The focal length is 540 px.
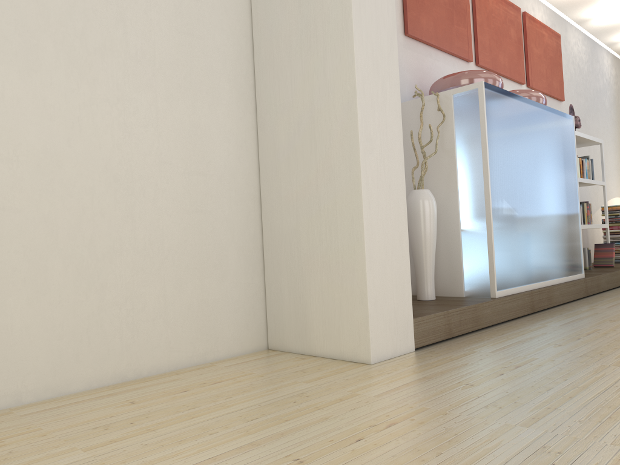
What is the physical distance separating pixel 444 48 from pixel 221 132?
7.99 feet

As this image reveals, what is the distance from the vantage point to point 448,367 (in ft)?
7.62

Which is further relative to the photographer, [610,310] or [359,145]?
[610,310]

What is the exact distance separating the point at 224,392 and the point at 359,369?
615 mm

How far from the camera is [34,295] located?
2.12 meters

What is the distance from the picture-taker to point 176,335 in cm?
256

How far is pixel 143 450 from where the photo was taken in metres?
1.52

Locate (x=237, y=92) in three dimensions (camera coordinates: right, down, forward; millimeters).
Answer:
(-394, -754, 2903)

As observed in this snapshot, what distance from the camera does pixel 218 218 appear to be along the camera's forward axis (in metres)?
2.77

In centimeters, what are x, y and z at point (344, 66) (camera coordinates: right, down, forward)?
(16, -78, 253)

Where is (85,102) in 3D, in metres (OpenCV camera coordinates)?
(-0.96, -0.56, 2.31)

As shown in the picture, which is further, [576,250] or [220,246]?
[576,250]

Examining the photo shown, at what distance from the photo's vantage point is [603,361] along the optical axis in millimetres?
2277

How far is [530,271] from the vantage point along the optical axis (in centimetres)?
382

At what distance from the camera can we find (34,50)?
217 cm

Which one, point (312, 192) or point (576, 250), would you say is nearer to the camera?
point (312, 192)

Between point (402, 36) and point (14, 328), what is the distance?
327cm

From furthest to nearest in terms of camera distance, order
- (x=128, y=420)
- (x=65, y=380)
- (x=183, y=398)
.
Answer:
(x=65, y=380)
(x=183, y=398)
(x=128, y=420)

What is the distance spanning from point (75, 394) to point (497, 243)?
2.59 meters

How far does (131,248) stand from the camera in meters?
2.42

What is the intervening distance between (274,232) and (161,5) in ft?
4.12

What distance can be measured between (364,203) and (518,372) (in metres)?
0.96

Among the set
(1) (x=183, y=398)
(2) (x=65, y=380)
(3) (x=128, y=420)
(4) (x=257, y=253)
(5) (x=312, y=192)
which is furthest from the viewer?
(4) (x=257, y=253)
